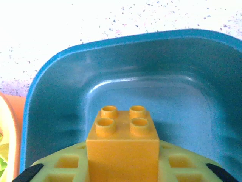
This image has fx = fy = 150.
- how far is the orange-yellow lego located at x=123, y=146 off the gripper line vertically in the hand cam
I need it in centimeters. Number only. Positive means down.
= -2.3
